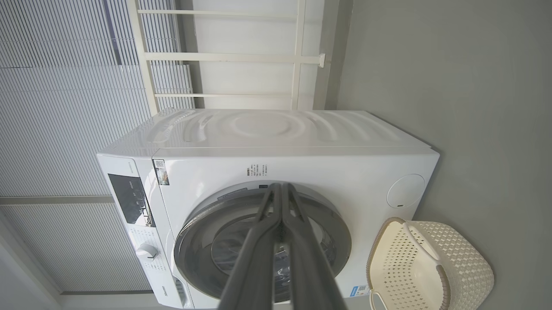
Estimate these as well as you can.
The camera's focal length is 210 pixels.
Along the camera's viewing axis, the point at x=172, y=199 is 506 mm out.
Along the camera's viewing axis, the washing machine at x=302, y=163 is 493 mm out.
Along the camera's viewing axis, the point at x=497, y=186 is 406 mm out.
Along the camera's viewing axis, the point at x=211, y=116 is 770 mm out.
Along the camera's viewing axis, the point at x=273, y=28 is 1220 mm out.
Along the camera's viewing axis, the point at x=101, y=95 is 1282 mm out.
